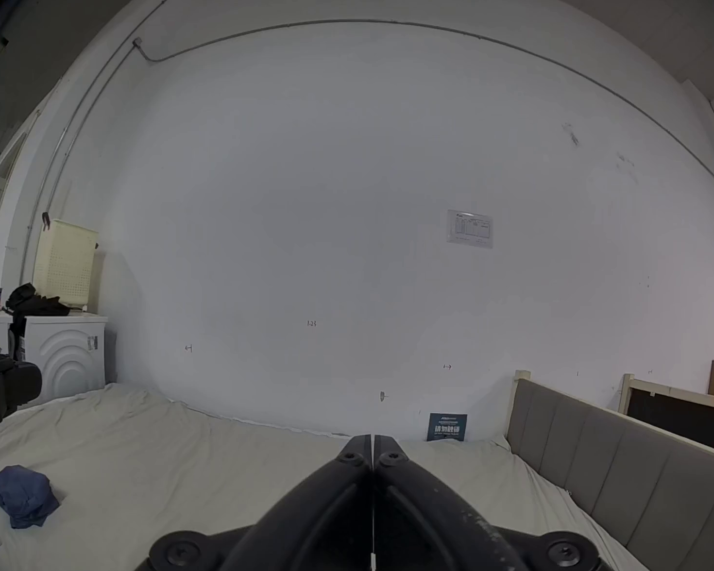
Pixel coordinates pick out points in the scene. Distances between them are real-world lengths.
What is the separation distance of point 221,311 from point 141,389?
63.7 centimetres

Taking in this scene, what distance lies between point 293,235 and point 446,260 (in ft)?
2.305

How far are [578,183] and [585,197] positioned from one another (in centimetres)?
9.1

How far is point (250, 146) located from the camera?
4.362 feet

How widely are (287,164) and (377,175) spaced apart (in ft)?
1.490

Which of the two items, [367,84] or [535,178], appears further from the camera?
[367,84]

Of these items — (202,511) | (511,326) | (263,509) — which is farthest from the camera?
(511,326)

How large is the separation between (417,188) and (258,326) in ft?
3.202

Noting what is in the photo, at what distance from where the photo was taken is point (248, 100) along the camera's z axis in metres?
1.383

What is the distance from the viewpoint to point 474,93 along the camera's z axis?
1309 mm

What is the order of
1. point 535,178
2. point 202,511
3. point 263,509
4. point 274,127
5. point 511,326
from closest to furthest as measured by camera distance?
point 202,511, point 263,509, point 511,326, point 535,178, point 274,127

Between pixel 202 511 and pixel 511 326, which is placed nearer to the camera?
pixel 202 511

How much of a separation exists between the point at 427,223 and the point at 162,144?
5.756ft

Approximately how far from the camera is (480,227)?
1202 mm

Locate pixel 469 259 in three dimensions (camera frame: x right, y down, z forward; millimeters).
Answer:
(508, -129, 1185)

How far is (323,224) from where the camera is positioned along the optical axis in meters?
1.244

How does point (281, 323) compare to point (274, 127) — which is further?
point (274, 127)

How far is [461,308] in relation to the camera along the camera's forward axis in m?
1.157

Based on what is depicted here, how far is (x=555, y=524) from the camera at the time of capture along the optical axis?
1.198ft

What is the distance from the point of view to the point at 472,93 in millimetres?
1309

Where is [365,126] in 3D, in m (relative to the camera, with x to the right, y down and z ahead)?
(0.031, -0.835, 1.303)

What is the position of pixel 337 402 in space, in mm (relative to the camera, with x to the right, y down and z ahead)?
(-90, 507, 1130)

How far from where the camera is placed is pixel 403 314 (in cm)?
117.0
